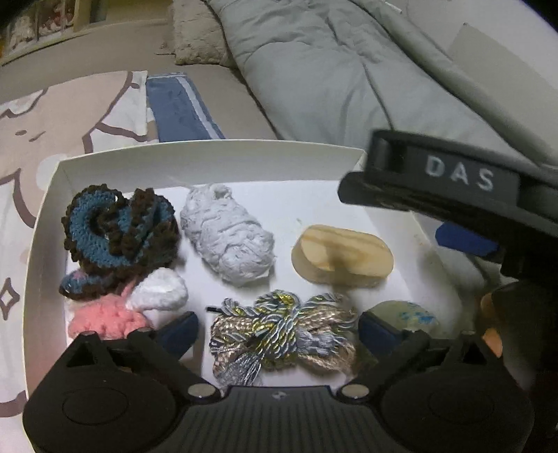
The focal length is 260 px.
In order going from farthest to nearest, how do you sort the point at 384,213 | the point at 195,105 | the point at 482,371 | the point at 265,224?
the point at 195,105, the point at 384,213, the point at 265,224, the point at 482,371

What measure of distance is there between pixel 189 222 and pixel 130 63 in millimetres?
542

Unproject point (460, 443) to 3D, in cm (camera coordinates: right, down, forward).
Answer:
(3.8, 3.9, 3.3)

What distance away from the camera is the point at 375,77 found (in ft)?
0.95

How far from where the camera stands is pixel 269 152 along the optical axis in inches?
9.19

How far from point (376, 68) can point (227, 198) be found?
32.7 centimetres

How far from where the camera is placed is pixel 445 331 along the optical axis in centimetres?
20.1

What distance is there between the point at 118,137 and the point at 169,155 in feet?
0.34

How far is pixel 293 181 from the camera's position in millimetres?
271

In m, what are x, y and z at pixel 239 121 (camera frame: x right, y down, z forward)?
(-0.061, -0.199, 0.349)

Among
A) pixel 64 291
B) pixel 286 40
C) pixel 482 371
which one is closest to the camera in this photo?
pixel 482 371

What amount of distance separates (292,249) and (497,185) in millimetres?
174

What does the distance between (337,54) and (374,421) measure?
490mm

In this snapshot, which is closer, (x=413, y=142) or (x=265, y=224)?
(x=413, y=142)

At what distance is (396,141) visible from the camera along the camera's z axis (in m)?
0.07

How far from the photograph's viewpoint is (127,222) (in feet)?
0.46

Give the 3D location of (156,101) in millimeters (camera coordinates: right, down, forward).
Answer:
(-171, -213, 284)

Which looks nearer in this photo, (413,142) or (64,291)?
(413,142)

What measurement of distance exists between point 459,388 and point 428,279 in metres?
0.20

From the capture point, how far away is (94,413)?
0.04 meters

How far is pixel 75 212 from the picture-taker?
12.0cm

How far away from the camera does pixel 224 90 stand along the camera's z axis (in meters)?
0.40

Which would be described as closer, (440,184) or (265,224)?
(440,184)
